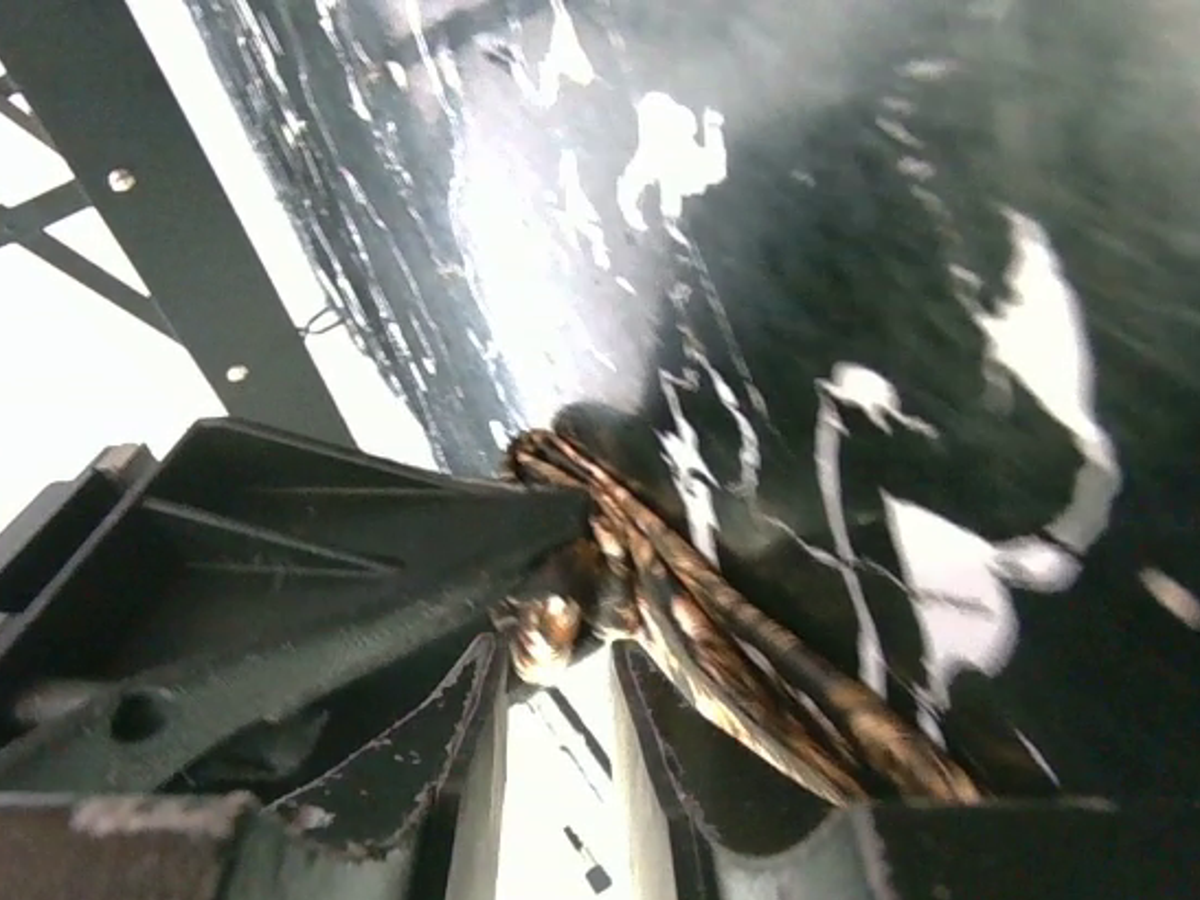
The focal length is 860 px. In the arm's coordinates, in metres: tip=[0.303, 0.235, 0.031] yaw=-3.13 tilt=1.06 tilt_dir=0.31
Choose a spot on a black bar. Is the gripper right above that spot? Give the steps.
Black bar: at (80, 60)
Where the gripper would land: (646, 597)
Error right in the image ≈ -0.305 m
Error up in the image ≈ -0.065 m (measured in the arm's xy plane; from this camera angle, the point appears above the landing spot)
Image right, in the arm's axes = (cos(yaw), sin(yaw)) = (cos(-3.13), sin(-3.13)) = (-1.000, -0.012)
Image up, in the arm's axes = (-sin(yaw), cos(yaw)) = (0.012, -1.000)
Move = error right × image right + error up × image up = -0.305 × (-1.000, -0.012) + (-0.065) × (0.012, -1.000) = (0.304, 0.069) m
New position = tip + move = (0.303, 0.235) + (0.304, 0.069) = (0.607, 0.304) m
Length of the move = √(0.304² + 0.069²) = 0.312 m
Lined up (within 0.02 m)? 0.312 ≥ 0.02, so no
